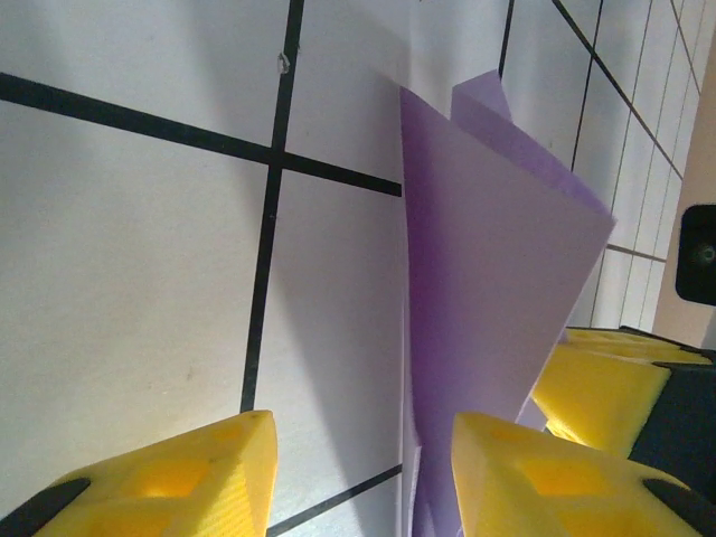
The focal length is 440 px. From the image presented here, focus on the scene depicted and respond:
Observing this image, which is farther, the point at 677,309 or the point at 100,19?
the point at 677,309

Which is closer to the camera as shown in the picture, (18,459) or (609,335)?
(18,459)

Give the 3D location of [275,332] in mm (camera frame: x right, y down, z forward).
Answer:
(-20, 16, 112)

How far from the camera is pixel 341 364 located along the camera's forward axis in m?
0.132

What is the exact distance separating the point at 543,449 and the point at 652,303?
546 millimetres

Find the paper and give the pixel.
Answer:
(492, 257)

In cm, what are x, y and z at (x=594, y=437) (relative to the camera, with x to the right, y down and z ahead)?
(7.2, 5.0, 13.2)

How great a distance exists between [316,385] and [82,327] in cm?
6.4

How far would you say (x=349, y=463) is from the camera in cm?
14.3

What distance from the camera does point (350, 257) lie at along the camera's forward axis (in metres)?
0.127

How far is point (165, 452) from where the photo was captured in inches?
2.88

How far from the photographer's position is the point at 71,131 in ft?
0.239

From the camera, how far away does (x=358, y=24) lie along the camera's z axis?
0.377 ft

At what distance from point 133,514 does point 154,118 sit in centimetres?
6.6

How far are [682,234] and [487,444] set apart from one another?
0.160 metres

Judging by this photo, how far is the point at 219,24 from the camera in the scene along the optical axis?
0.289 feet

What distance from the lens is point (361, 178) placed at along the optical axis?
0.125 meters
